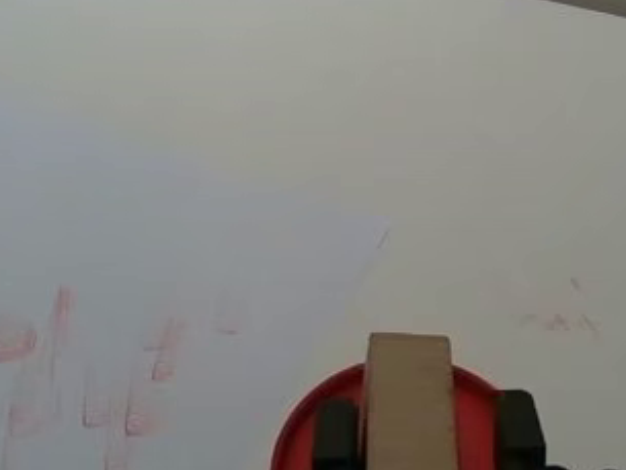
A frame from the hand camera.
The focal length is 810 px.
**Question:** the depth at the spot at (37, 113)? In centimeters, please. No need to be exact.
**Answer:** Depth: 31cm.

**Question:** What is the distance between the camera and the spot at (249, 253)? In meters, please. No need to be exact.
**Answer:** Depth: 0.27m.

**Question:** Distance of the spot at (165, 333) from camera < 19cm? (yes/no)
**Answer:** no

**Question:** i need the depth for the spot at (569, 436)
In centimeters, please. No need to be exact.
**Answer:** Approximately 22cm.

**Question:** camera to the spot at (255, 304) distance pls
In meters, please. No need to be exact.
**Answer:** The camera is 0.25m from the spot at (255, 304).

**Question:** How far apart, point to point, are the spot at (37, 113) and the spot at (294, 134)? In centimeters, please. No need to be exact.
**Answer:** Just about 10cm.

